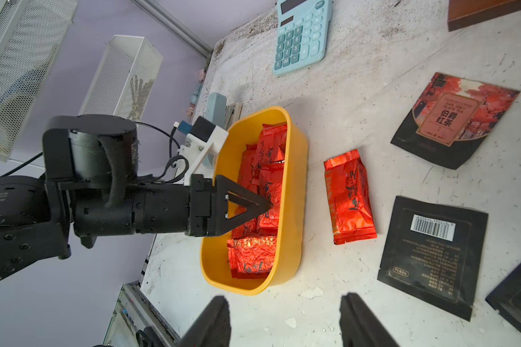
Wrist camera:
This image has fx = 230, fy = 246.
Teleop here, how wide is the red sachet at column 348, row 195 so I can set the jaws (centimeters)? 5.1 cm
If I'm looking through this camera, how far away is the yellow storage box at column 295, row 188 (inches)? 11.9 in
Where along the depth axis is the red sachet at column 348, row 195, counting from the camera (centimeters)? 28.1 cm
